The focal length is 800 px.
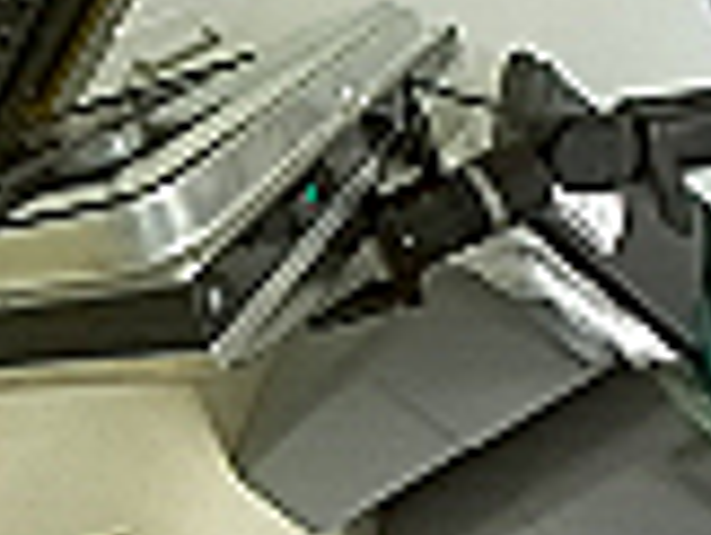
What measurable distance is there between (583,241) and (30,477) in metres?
0.792

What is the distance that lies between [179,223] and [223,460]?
1.005 meters

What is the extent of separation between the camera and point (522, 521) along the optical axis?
1.110 metres

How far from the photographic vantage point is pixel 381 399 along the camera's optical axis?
118.5 cm

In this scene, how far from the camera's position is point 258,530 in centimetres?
128.3

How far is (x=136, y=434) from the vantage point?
1.243 meters

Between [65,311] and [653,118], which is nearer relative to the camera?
[65,311]

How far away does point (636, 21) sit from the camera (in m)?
1.331

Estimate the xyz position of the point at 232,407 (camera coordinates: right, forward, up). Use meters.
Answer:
(-0.219, 1.405, -0.248)

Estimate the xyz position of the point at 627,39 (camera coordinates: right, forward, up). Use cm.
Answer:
(43.2, 134.6, 37.0)

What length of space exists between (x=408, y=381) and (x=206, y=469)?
377 millimetres

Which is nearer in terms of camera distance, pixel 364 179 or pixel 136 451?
pixel 364 179

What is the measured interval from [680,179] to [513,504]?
0.624m

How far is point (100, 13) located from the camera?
1026mm

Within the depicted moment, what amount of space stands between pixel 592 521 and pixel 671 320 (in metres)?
0.289

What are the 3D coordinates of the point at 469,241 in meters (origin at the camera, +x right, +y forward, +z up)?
(0.085, 0.627, 0.021)

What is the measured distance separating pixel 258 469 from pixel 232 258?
3.122ft

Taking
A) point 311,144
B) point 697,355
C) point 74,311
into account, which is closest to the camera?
point 74,311

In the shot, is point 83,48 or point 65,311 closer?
point 65,311

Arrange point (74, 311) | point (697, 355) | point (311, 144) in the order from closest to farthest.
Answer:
point (74, 311), point (311, 144), point (697, 355)

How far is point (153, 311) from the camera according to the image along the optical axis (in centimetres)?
40.3

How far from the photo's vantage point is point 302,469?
128.3cm

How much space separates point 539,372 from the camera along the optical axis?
3.565 ft
